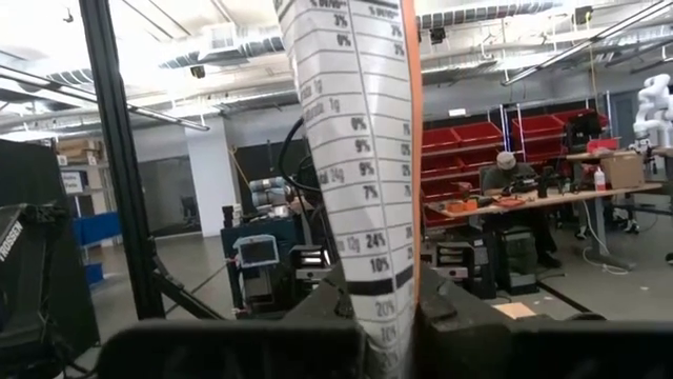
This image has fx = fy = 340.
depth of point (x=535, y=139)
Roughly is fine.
4.1 m
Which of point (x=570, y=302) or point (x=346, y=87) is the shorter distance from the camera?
point (x=346, y=87)
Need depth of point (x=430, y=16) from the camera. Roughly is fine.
3.3 m
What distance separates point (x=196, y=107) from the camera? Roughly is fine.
4.5 m
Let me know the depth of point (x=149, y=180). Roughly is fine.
4.5 m
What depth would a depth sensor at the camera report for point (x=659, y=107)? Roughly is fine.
2.6 m
